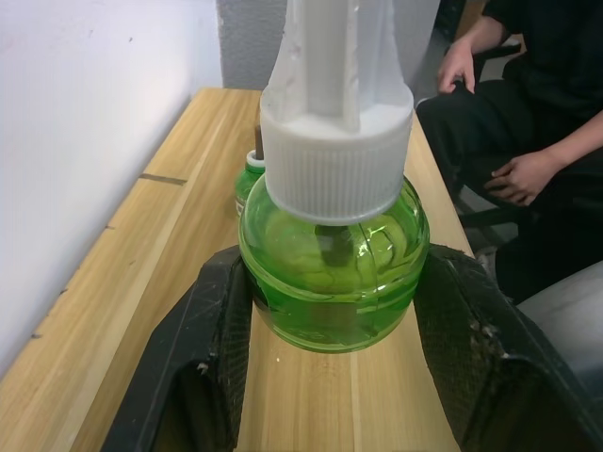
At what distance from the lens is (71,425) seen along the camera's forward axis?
179mm

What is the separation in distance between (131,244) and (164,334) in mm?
236

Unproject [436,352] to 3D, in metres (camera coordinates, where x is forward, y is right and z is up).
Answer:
(0.078, 0.029, -0.027)

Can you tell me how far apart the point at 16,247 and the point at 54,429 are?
0.333ft

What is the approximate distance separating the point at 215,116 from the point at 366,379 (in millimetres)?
351

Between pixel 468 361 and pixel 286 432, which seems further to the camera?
pixel 286 432

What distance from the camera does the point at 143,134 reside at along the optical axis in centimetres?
36.2

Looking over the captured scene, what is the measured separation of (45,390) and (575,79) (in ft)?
3.510

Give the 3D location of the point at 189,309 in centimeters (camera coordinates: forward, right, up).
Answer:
(6.7, -2.0, -1.6)

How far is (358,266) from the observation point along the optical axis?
7.1 centimetres

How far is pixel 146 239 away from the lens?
27.9cm

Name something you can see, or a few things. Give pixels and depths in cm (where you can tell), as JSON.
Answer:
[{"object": "seated person", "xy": [527, 121], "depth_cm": 87.9}, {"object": "capless liquid bottle", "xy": [251, 176]}]

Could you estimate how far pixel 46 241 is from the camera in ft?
0.768

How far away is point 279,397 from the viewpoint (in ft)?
0.630

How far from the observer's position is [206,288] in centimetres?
7.2

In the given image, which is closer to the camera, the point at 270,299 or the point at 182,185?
the point at 270,299

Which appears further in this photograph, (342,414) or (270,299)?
(342,414)

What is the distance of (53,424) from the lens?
0.179 meters
